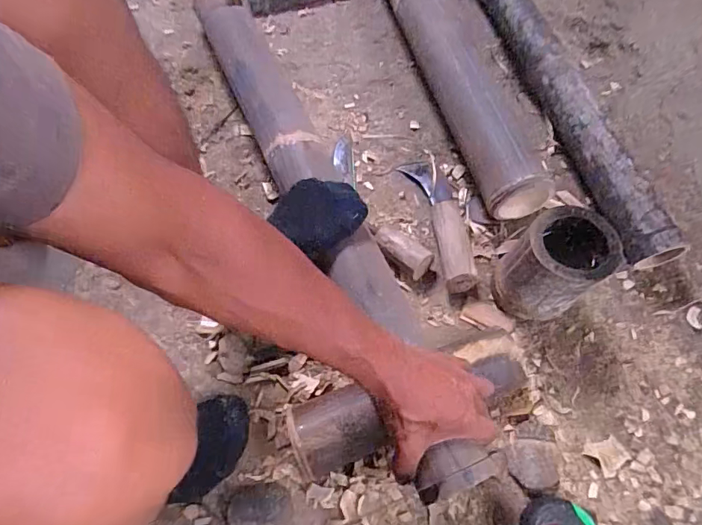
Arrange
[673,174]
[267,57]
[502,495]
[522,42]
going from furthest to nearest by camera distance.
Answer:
[267,57] > [522,42] > [673,174] > [502,495]

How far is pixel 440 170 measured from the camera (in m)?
0.727

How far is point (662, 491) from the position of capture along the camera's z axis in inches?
21.01

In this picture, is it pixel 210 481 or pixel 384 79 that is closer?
pixel 210 481

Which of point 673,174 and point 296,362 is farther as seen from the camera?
point 673,174

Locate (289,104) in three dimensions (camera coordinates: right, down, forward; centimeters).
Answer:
(-10.8, -27.7, 83.3)

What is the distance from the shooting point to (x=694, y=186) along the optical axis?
0.692 meters

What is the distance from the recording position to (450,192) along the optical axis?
2.324 ft

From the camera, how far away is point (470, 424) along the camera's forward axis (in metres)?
0.448

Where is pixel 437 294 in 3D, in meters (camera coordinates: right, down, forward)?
(0.117, 0.043, 0.645)

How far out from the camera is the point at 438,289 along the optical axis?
25.43 inches

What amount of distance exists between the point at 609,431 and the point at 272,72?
0.784 metres

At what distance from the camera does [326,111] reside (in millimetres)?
793

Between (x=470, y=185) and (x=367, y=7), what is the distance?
0.459 meters

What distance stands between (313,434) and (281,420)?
2.63 inches

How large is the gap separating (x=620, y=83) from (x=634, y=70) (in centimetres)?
2.8

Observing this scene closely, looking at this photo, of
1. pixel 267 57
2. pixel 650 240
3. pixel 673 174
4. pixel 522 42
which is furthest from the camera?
pixel 267 57

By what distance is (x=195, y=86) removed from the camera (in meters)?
0.867

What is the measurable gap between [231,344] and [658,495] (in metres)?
0.532

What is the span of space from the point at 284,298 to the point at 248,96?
60.3 centimetres

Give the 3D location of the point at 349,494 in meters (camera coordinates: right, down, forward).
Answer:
(-0.001, 0.263, 0.537)

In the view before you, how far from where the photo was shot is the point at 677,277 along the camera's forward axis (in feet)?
2.089
